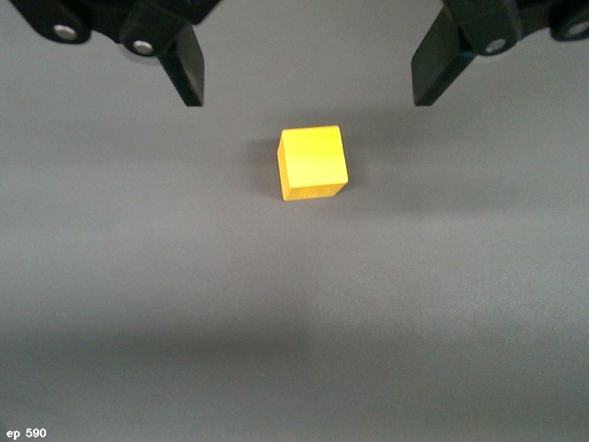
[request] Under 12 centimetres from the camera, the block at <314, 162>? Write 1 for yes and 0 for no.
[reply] 0
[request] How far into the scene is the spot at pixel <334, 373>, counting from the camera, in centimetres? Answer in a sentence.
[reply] Judging by eye, the spot at pixel <334, 373> is 31.0 centimetres from the camera.
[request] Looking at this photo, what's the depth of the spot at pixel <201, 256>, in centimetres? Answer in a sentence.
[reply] The distance from the camera to the spot at pixel <201, 256> is 32.5 centimetres.
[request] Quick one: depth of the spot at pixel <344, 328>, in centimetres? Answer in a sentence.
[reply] The distance between the lens and the spot at pixel <344, 328> is 31.5 centimetres.
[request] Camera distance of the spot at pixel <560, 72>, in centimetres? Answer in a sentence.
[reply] The spot at pixel <560, 72> lies at roughly 35.3 centimetres from the camera.
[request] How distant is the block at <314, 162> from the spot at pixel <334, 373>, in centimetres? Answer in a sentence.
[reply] Taking depth into account, the spot at pixel <334, 373> and the block at <314, 162> are 18.3 centimetres apart.
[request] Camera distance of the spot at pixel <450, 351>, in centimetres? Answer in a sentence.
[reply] Relative to the camera, the spot at pixel <450, 351> sits at a depth of 31.2 centimetres.
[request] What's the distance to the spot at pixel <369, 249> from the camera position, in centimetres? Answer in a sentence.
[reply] The z-distance from the camera to the spot at pixel <369, 249> is 32.6 centimetres.
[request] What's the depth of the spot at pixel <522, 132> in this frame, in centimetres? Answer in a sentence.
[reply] The distance between the lens and the spot at pixel <522, 132> is 34.4 centimetres.
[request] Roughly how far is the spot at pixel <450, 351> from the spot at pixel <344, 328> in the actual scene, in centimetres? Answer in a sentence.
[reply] The straight-line distance between the spot at pixel <450, 351> and the spot at pixel <344, 328> is 9.5 centimetres.
